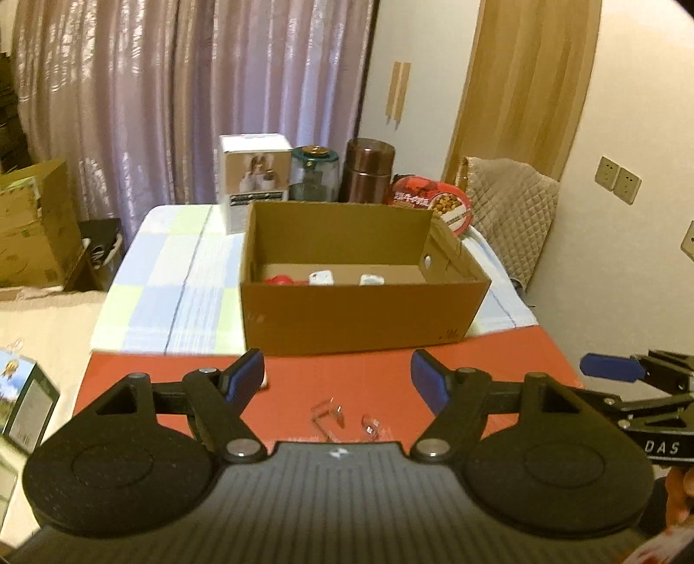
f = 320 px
Not the pixel distance, the real one: how far is the cardboard box near x=360, y=313 from the brown canister near x=368, y=172?
[1] 37.2 centimeters
[2] 59.8 centimeters
Answer: [1] 37.2 centimeters
Say the depth of the pale checked cloth near x=173, y=277.
[1] 51.5 centimeters
[2] 24.3 centimeters
Answer: [1] 51.5 centimeters
Can you tell how far the brown canister near x=368, y=172 is from the camera?
[1] 65.7 centimeters
[2] 31.8 centimeters
[3] 135.8 centimeters
Answer: [1] 65.7 centimeters
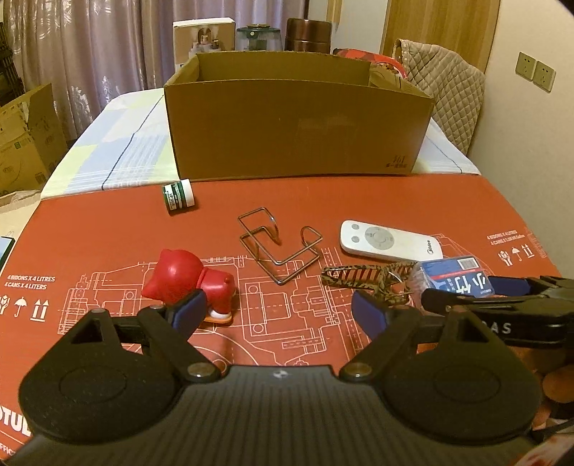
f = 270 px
Not the pixel distance, the real one: how far is the red toy near x=192, y=281 from the point at x=266, y=263?
[1] 4.7 centimeters
[2] 2.8 centimeters
[3] 8.0 centimeters
Answer: [3] 8.0 centimeters
Say the depth of the red toy near x=192, y=281.
[1] 18.6 centimeters
[2] 11.9 centimeters
[3] 29.2 centimeters
[4] 7.6 centimeters
Answer: [1] 18.6 centimeters
Can you tell how far the point at x=241, y=332 is from the camera?
[1] 19.7 centimeters
[2] 38.2 centimeters
[3] 74.1 centimeters
Answer: [1] 19.7 centimeters
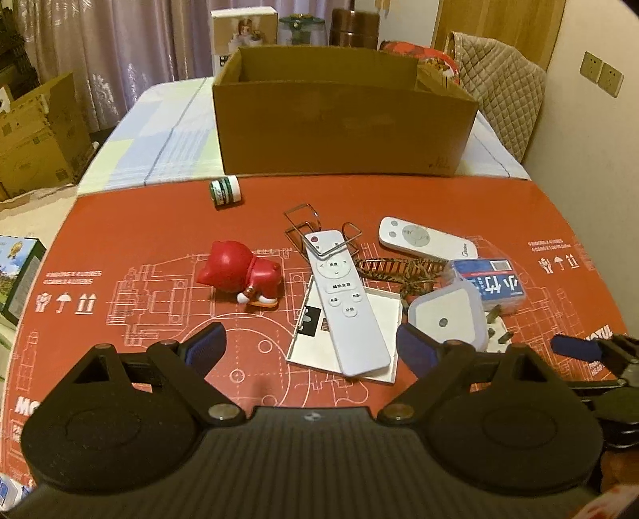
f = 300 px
Not the pixel distance, the real one: how far is the long white remote near x=344, y=304 from the point at x=94, y=446?
[1] 11.8 centimeters
[2] 6.5 centimeters
[3] 21.5 centimeters
Answer: [3] 21.5 centimeters
Say the depth of the long white remote near x=344, y=304.
[1] 43.6 centimeters
[2] 78.7 centimeters
[3] 24.1 centimeters
[4] 142.1 centimeters
Answer: [3] 24.1 centimeters
Can you tell how far the shorter white remote near x=423, y=240 is from the camera?
[1] 30.0 centimeters
[2] 13.7 centimeters
[3] 143.1 centimeters
[4] 65.6 centimeters
Answer: [1] 30.0 centimeters
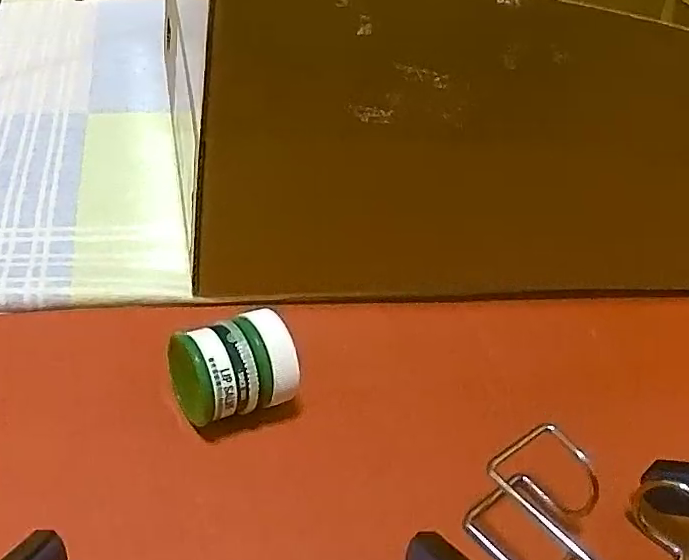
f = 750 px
Not the pixel distance, the real one: how far is the point at x=438, y=205 from the point at x=400, y=278?
[1] 5.4 centimeters
[2] 3.6 centimeters
[3] 2.3 centimeters
Answer: [2] 3.6 centimeters
Say the depth of the point at x=403, y=63.
[1] 42.1 centimeters
[2] 22.2 centimeters
Answer: [2] 22.2 centimeters
Can you tell how far the point at x=362, y=271 is from the camera?
[1] 15.2 centimeters
[2] 27.9 centimeters
Answer: [2] 27.9 centimeters
